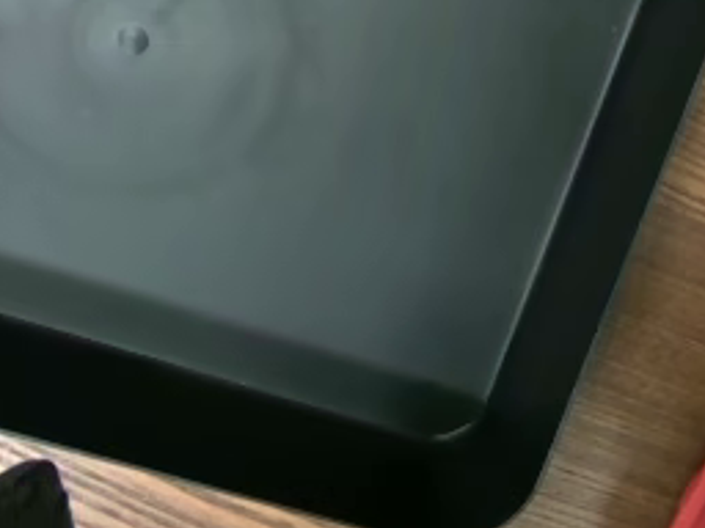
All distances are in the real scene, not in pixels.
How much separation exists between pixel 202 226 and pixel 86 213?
0.100ft

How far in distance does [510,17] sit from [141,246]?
118mm

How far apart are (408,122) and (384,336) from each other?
0.062 meters

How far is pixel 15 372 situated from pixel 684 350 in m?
0.185

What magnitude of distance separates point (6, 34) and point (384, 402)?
141mm

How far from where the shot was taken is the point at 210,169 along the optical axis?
0.251 meters

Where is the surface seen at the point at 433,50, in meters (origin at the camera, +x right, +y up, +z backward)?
(0.022, 0.058, -0.239)

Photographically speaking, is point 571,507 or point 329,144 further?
point 571,507

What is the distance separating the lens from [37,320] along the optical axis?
26.4 centimetres

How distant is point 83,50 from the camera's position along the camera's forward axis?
0.244m

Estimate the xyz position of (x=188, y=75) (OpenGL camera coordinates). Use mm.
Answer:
(-42, 50, -244)

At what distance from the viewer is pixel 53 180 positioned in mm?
254

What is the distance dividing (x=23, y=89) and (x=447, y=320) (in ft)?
0.422

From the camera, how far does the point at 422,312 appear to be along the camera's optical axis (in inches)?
10.17

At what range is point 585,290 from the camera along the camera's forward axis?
0.226 meters

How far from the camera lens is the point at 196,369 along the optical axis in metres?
0.266

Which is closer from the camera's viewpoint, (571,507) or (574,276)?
(574,276)

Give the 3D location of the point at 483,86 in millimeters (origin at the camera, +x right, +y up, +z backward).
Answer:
(36, 49, -241)

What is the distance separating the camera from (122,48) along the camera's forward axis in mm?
243

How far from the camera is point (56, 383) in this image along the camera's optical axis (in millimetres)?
250

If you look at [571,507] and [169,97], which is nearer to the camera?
[169,97]
